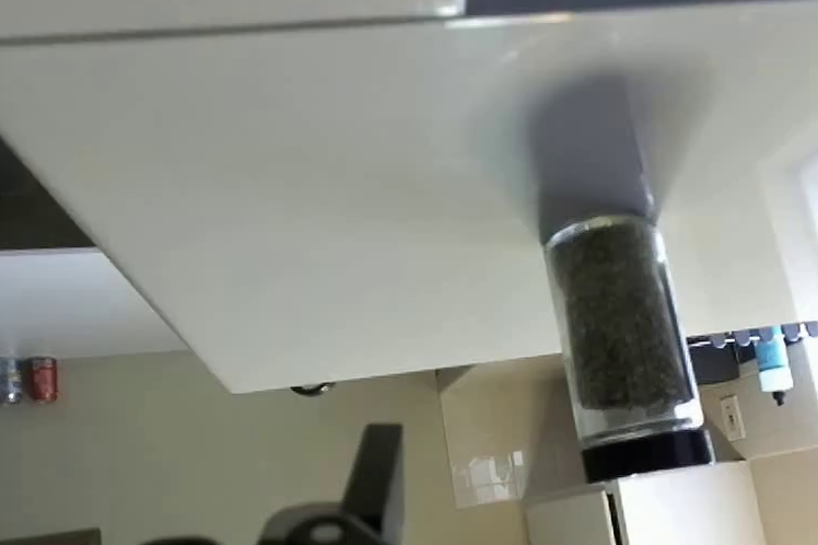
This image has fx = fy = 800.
Operator: Let's figure out how wide the bottle at x=618, y=314 is.
A: 4 cm
B: 8 cm
Robot: A
Operator: Tell me the actual length of the bottle at x=618, y=314.
A: 4 cm
B: 9 cm
Robot: B
Operator: The bottle at x=618, y=314 is how far from the camera?
A: 13 cm
B: 55 cm
C: 6 cm
D: 27 cm
Robot: D
